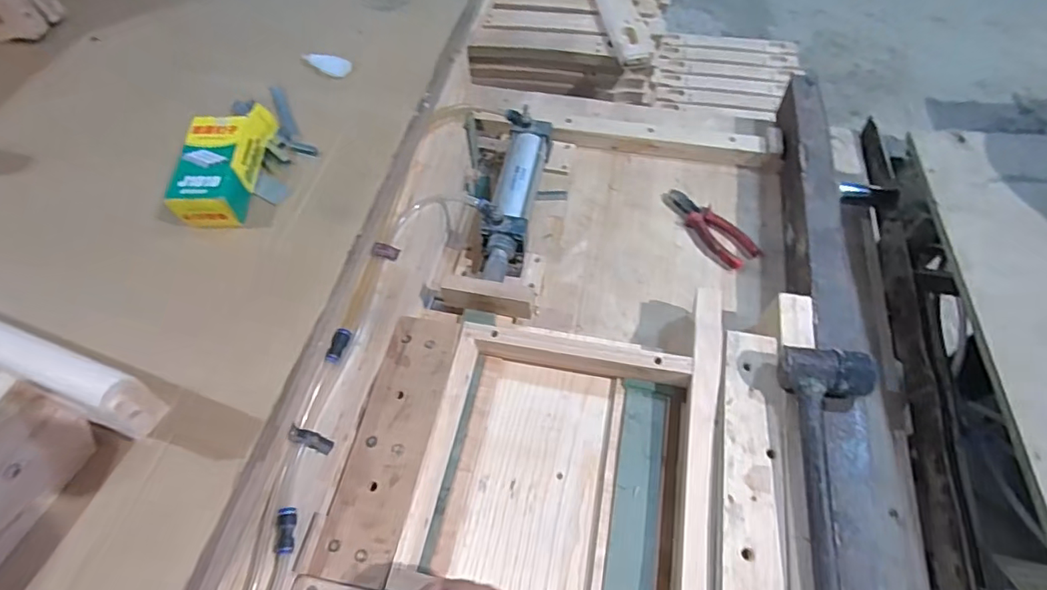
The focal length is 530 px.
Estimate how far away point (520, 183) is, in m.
0.733
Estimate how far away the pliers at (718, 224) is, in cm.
77.4
